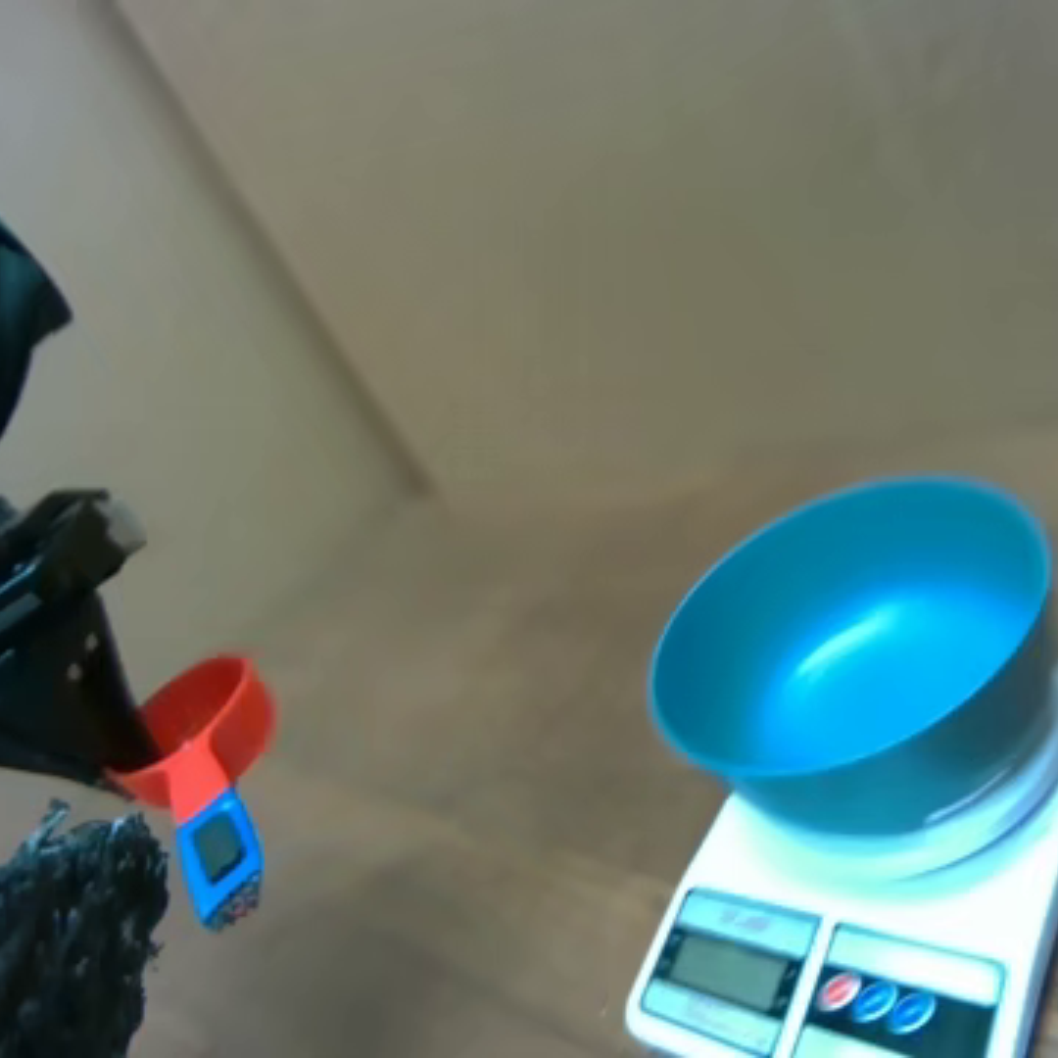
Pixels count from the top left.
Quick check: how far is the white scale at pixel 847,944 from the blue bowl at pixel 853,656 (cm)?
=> 13.3 cm
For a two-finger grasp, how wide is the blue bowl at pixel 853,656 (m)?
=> 0.163 m
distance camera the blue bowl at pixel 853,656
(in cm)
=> 44.4 cm
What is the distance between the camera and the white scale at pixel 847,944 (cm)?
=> 35.3 cm
